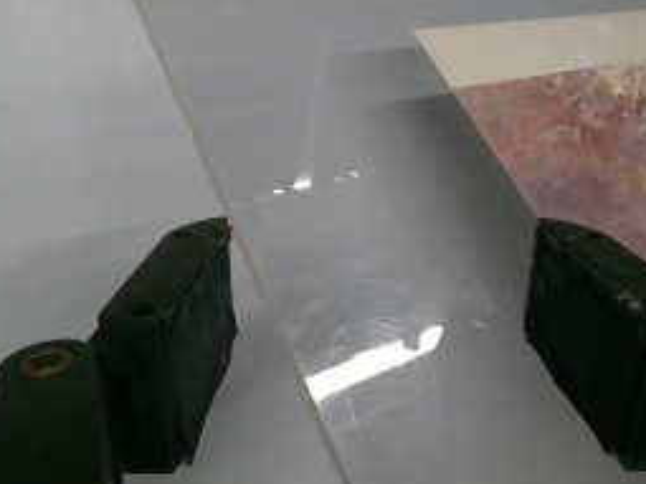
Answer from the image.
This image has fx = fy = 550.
- Need depth of the point at (462,198) from the camera. Tell me briefly.
- Depth: 6.6 inches.
- Range to the point at (173,335)? Answer in a sentence.
- The point at (173,335) sits about 2.8 inches away.
- What's the distance from my viewpoint to the point at (59,236)? Tell me briefly.
- Close to 4.9 inches.
- Tell me the distance from the camera to the point at (513,386). Answer in a sentence.
- The depth is 5.8 inches.
- Estimate how far from the lens the point at (538,462) is. Answer in a sentence.
- That's 5.6 inches.
- how far away is the point at (127,371) from the camera in this shot
Tell me briefly.
- Estimated at 2.7 inches.
- camera to the point at (211,125) distance pls
Tell me briefly.
- Roughly 5.8 inches from the viewpoint.
